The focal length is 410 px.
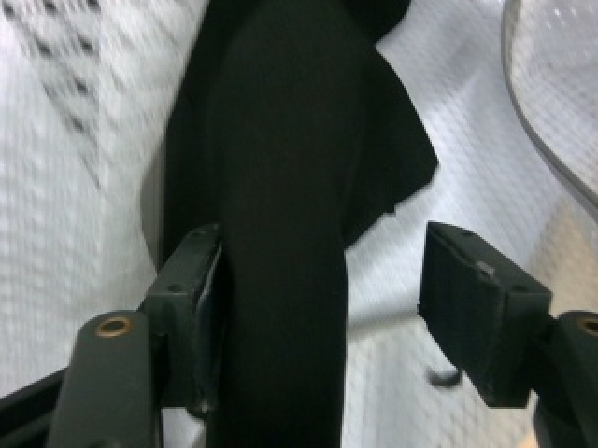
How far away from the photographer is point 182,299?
2.88 inches

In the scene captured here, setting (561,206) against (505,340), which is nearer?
(505,340)

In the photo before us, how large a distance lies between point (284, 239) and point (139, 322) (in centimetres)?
3.1

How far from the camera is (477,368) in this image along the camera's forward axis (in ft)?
0.25

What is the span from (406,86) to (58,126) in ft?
0.51

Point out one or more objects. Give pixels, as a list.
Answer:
- garment (292, 140)

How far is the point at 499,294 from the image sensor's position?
2.74 inches

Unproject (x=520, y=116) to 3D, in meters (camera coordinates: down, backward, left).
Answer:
(-0.053, -0.198, -0.108)

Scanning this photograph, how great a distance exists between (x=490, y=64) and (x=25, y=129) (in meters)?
0.22

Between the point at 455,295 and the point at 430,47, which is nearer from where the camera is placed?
the point at 455,295

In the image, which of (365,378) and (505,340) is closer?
(505,340)

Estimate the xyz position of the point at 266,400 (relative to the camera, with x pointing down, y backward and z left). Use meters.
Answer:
(0.035, -0.079, 0.006)

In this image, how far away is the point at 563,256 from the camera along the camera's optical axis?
0.613 ft

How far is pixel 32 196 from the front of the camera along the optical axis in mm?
158

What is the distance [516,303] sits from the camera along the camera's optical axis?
0.07 m

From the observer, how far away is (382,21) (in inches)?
7.76

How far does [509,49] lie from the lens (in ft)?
0.68
